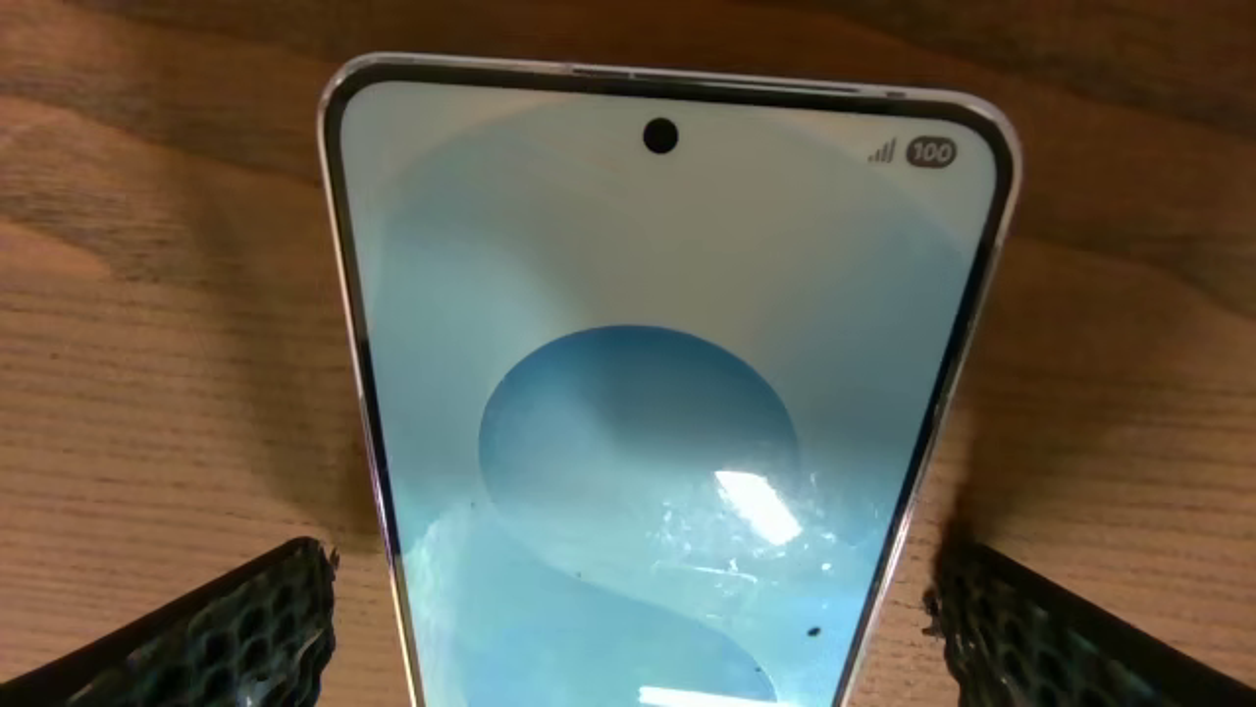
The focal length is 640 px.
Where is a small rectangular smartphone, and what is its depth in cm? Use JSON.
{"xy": [670, 254], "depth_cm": 7.0}
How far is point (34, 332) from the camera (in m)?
0.086
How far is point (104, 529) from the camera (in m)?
0.102
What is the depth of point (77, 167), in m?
0.076
